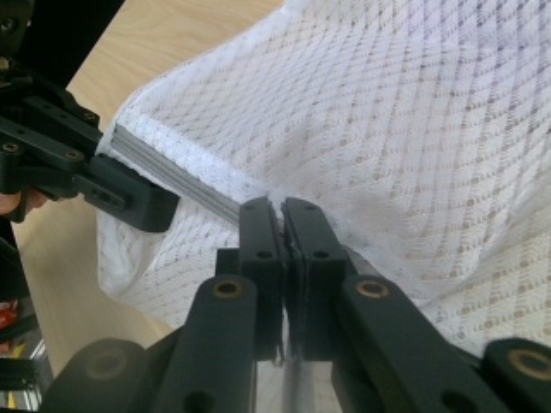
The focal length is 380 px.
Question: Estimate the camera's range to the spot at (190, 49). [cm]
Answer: 28.3

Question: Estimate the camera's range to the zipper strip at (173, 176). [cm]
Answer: 12.4

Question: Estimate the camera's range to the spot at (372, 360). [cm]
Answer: 5.7

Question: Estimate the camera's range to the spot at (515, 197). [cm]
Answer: 12.5

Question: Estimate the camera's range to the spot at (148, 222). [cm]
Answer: 13.1

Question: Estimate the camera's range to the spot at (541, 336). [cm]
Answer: 10.8

